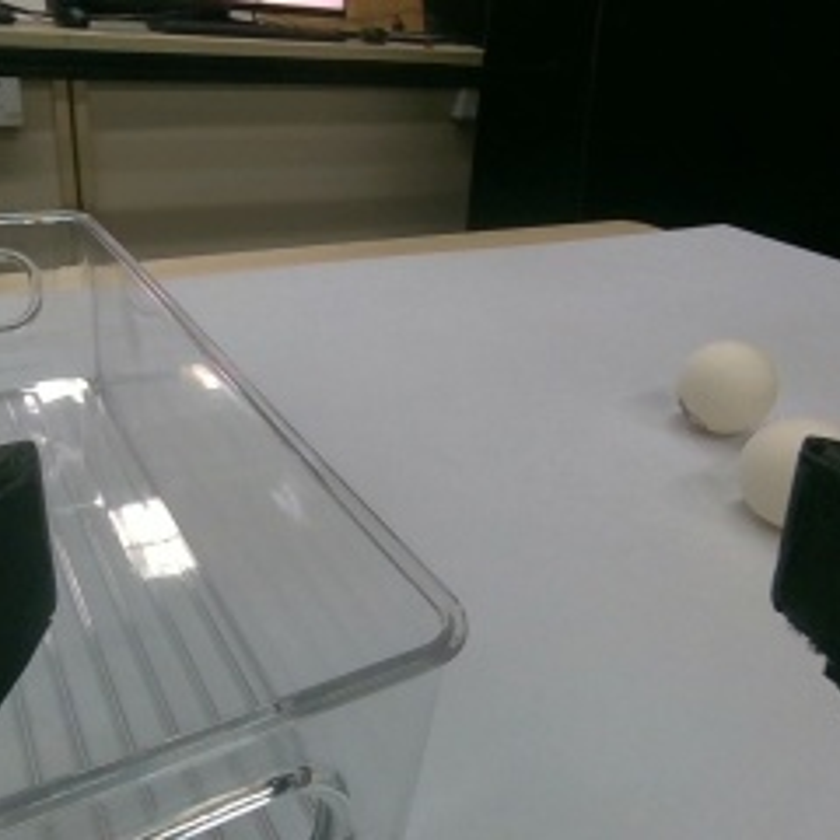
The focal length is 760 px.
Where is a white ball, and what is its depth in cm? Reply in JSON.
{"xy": [729, 376], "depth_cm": 30.8}
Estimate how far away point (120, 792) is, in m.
0.088
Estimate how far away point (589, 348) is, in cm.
40.1
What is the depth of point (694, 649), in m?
0.212
